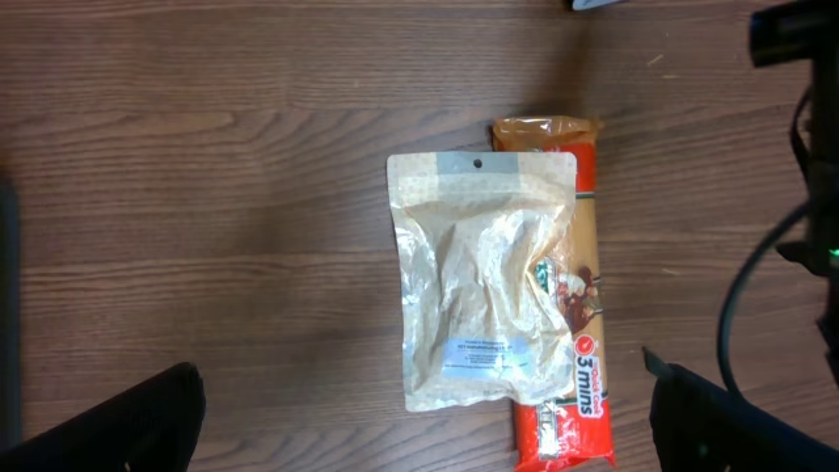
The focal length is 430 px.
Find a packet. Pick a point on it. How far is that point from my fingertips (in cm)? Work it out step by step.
Where the fingertips would meet: pixel (417, 388), depth ≈ 9.5 cm
Packet: pixel (481, 203), depth ≈ 37.6 cm
Forward = object depth − fingertip depth = 37.6 − 9.5 = 28.1 cm
Right of the fingertips ≈ 5.3 cm
Down from the fingertips ≈ -6.3 cm
Straight-line distance = √(forward² + right² + down²) = √(28.1² + 5.3² + (-6.3)²) = 29.3 cm
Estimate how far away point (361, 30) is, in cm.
37.5
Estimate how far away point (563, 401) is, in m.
0.374
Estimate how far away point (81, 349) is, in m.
0.357
